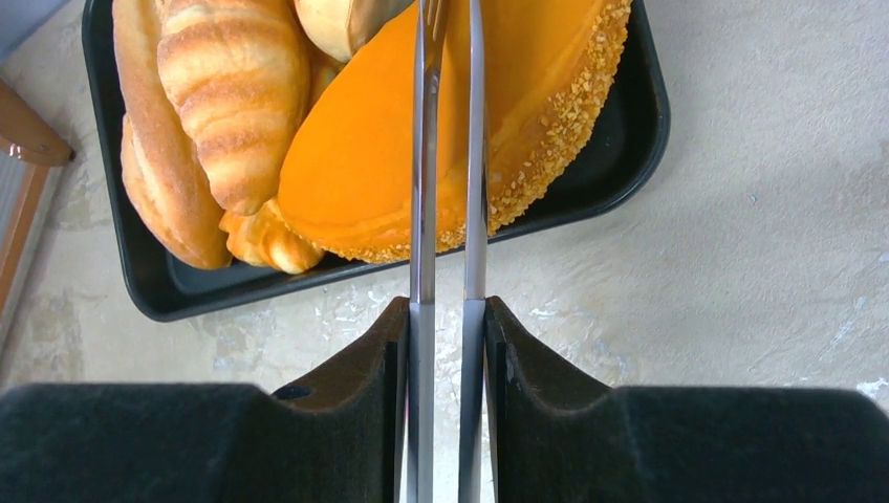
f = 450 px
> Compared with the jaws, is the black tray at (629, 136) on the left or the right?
The answer is right.
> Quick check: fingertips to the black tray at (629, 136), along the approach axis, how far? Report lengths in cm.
8.2 cm forward.
